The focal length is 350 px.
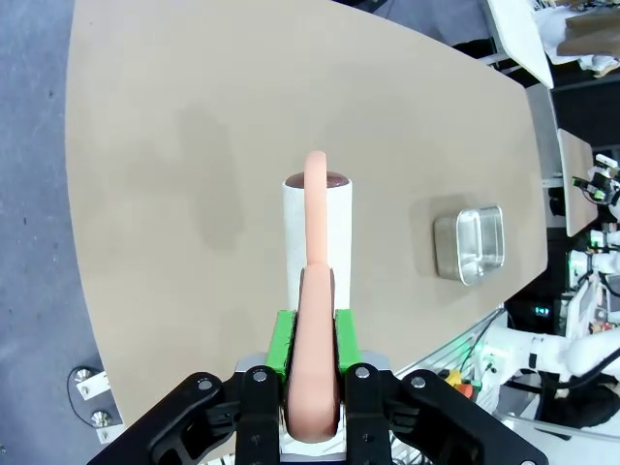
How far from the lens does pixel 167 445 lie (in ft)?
0.266

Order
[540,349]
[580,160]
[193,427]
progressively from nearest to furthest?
[193,427], [540,349], [580,160]

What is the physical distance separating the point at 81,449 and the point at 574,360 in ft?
5.229

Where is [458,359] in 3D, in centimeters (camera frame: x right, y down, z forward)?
(42.6, 34.7, 89.9)

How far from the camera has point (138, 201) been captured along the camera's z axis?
321mm

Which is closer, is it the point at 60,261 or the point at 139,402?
the point at 139,402

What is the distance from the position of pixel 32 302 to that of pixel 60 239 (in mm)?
233

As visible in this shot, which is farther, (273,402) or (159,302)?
(159,302)

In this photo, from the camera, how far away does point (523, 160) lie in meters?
0.852

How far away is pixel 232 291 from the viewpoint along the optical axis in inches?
14.86

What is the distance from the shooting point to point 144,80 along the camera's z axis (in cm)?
31.9

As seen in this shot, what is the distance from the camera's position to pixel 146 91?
32.1 centimetres

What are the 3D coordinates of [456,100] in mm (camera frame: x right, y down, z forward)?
(306, -284, 647)

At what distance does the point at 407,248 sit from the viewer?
1.775ft

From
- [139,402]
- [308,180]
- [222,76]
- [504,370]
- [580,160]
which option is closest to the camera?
[308,180]

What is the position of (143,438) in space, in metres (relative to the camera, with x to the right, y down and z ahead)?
(-0.045, 0.054, 0.077)

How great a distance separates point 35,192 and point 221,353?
968 mm

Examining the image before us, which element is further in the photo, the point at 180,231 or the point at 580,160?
the point at 580,160

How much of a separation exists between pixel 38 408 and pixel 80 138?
1.132m

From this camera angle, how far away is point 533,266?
879mm

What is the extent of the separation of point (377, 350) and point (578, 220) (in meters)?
1.947

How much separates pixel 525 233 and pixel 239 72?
840 mm

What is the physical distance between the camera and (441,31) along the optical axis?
7.041 feet
